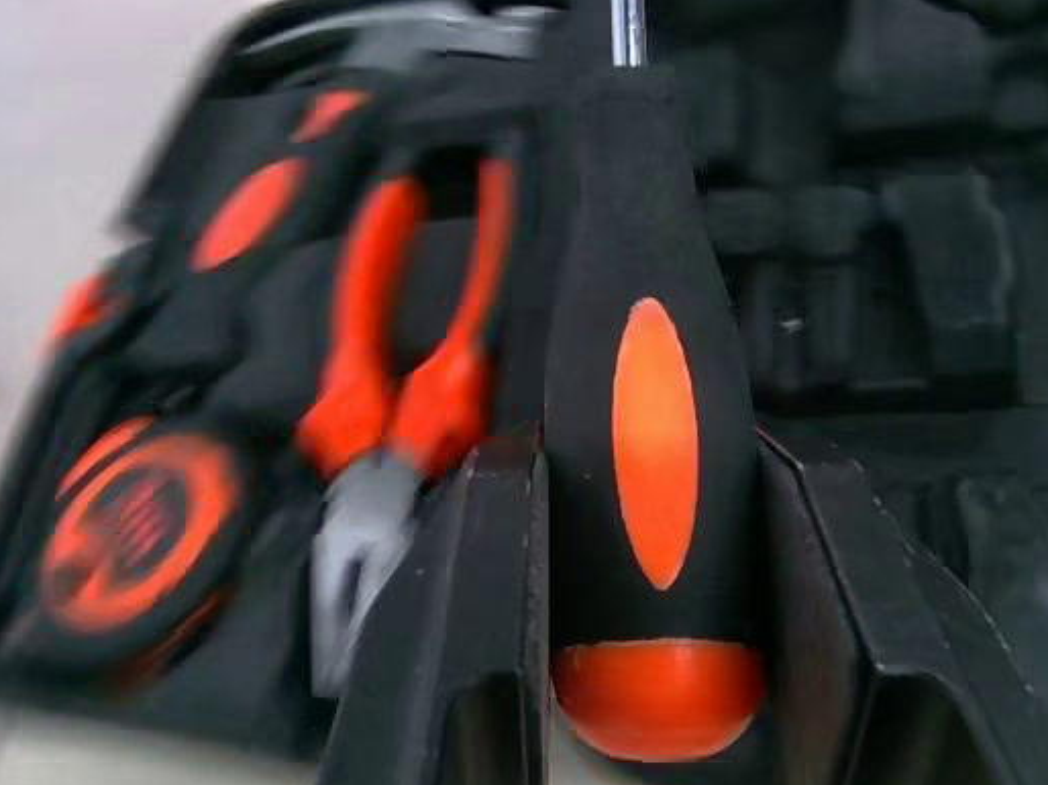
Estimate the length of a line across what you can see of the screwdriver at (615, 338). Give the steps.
True span: about 2.0 cm
Edge pixels: (550, 341), (736, 335)
Apparent span = sqrt((736 - 550)^2 + (341 - 335)^2) = 186 px
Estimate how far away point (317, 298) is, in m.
0.206
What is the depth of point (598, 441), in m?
0.080
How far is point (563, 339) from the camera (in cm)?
8.8
